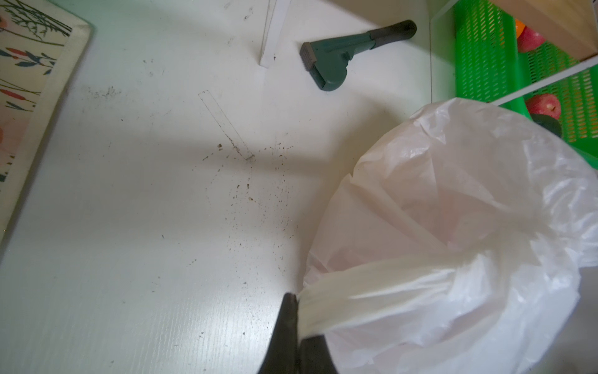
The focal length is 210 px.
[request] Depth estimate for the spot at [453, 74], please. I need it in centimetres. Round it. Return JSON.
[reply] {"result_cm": 38}
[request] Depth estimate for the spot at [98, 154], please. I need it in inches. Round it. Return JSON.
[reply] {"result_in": 8}
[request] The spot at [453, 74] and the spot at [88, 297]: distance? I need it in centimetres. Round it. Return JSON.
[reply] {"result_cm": 57}
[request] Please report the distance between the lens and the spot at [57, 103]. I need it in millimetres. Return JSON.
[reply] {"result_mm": 187}
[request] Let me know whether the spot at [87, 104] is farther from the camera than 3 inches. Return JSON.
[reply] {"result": true}
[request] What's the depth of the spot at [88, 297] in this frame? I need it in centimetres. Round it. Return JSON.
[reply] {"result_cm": 17}
